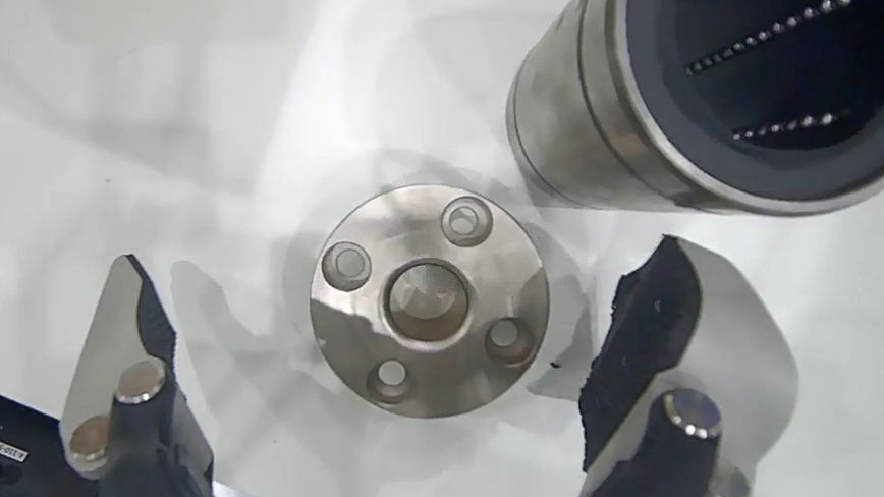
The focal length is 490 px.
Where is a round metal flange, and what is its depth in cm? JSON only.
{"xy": [428, 287], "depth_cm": 11.9}
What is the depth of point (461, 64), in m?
0.133
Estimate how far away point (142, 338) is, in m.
0.091
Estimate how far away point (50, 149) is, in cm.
14.3
